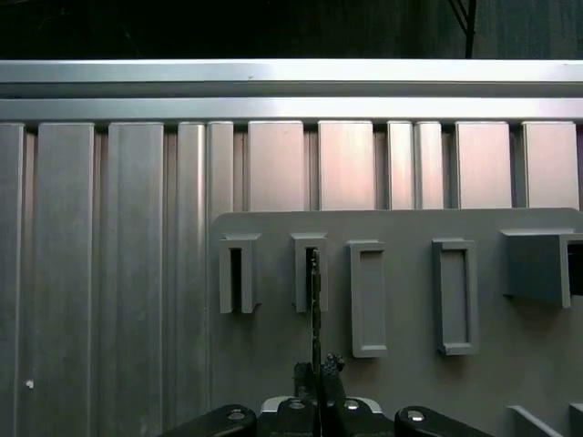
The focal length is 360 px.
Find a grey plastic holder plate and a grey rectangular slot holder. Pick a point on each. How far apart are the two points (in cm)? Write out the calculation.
Grey plastic holder plate: at (526, 361), depth ≈ 19.5 cm
Grey rectangular slot holder: at (454, 254), depth ≈ 18.7 cm
Gap in the image plane ≈ 7.4 cm
Depth gap = 19.5 - 18.7 = 0.8 cm
Straight-line distance = √(gap in the image plane² + depth gap²) = √(7.4² + 0.8²) = 7.4 cm
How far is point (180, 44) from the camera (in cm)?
105.9
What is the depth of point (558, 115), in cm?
20.7
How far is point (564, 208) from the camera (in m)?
0.201
